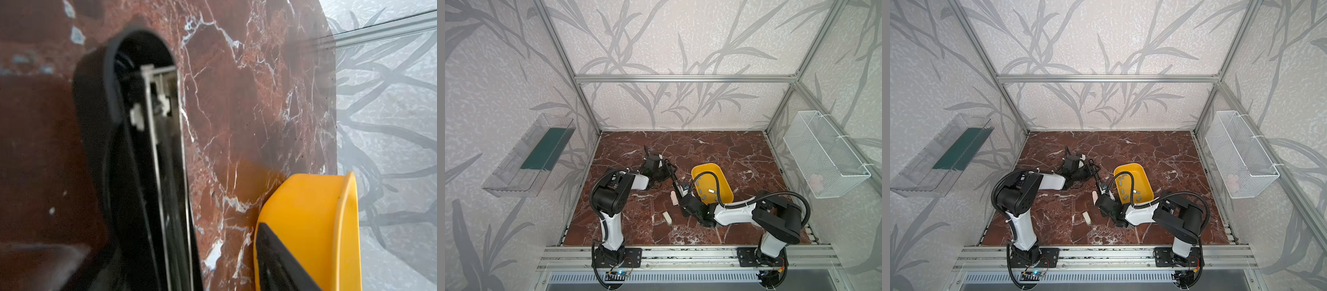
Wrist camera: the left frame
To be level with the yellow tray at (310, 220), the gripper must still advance 2in.
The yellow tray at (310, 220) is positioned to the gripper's right.
